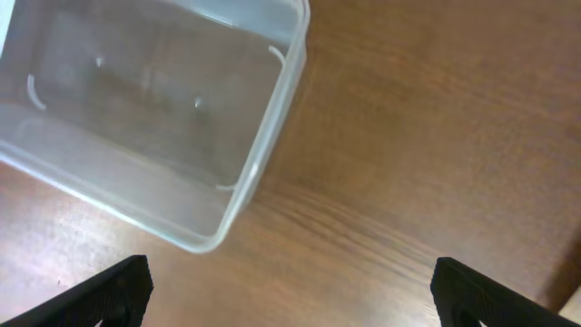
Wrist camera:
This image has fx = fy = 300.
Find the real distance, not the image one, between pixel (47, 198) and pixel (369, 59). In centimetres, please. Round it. 38 cm or so.
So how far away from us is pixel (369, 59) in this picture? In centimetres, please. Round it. It's roughly 27 cm from the lens.
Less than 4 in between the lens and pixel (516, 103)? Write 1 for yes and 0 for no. 0
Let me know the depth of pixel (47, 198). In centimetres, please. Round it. About 33 cm from the camera.
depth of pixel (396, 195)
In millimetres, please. Depth: 272 mm.
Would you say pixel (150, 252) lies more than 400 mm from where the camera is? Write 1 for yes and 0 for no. 0
